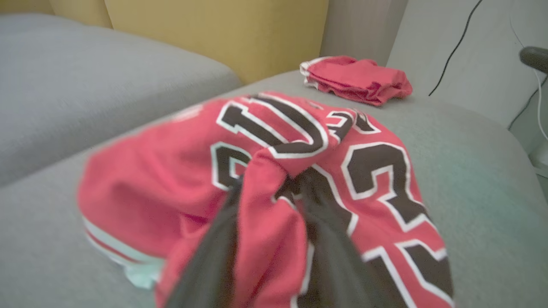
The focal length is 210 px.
Q: Where along the depth axis is the surface at column 64, row 234, counting from the camera? Report lengths in millimetres.
A: 134
Q: Estimate how far from the lens the surface at column 128, row 58 is. Report lengths in millimetres.
A: 533
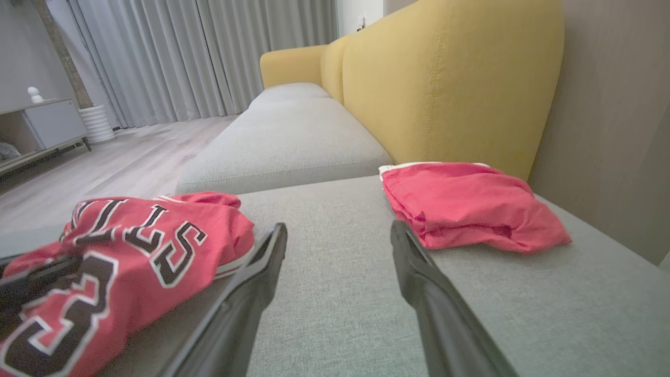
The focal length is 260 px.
Q: Where along the depth axis is the surface at column 578, row 118, counting from the camera? Report lengths in millimetres.
A: 519
Q: Estimate how far from the lens the surface at column 122, row 63 is. Report lengths in millimetres.
A: 2990
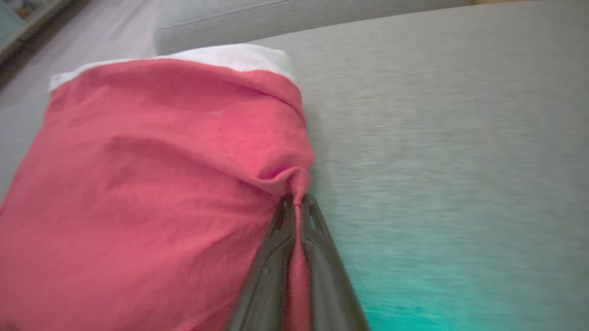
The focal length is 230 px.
Q: Where along the depth axis is the surface at column 193, row 36, counting from the camera? Report lengths in millimetres.
A: 389
Q: Estimate how far from the lens the surface at column 203, row 28 is. Report lengths in millimetres.
A: 381
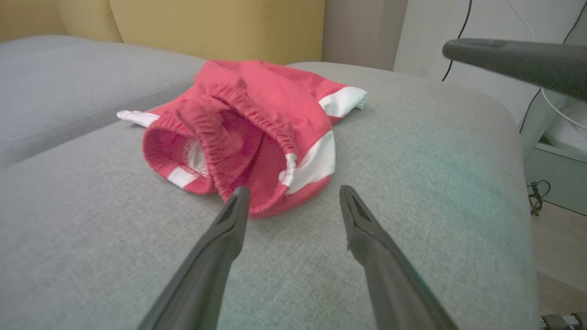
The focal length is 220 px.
Q: Where along the depth axis is the surface at column 179, row 40, counting from the camera? Report lengths in millimetres.
A: 844
Q: Estimate how far from the lens the surface at column 270, row 62 is. Report lengths in millimetres.
A: 660
